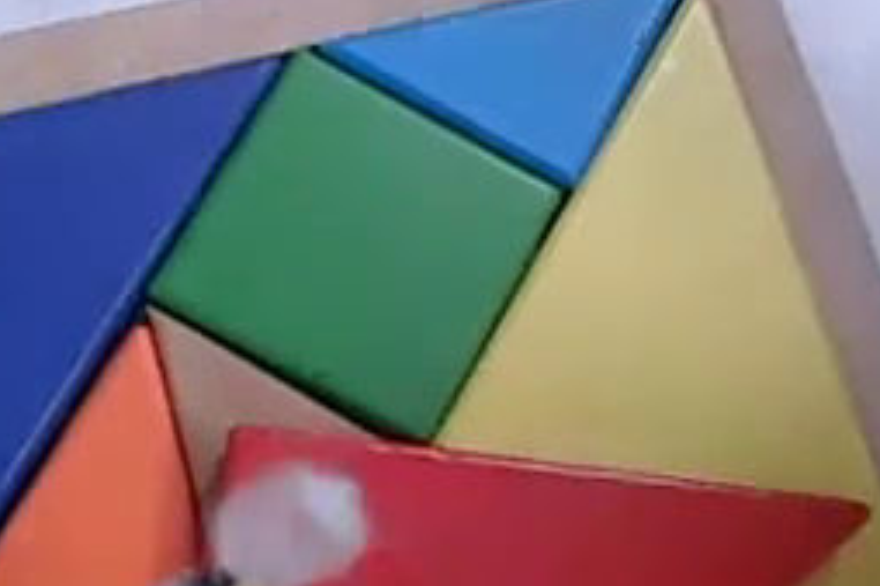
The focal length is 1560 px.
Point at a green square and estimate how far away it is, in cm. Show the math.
Location: (355, 234)
Edge pixels: (219, 169), (494, 324)
Size in the image = √((494 − 219)² + (324 − 169)²) = 316 px
Physical size ≈ 3.6 cm
Distance from the camera = focal length × physical size / size in the image = 1560 × 3.6 / 316 = 17.8 cm
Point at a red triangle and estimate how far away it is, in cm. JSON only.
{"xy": [556, 584], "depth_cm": 16.9}
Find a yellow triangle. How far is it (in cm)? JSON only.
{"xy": [694, 306], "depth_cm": 18.3}
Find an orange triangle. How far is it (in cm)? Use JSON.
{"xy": [88, 535], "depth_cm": 16.9}
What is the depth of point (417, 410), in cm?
17.5
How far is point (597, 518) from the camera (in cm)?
17.2
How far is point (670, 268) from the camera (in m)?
0.18
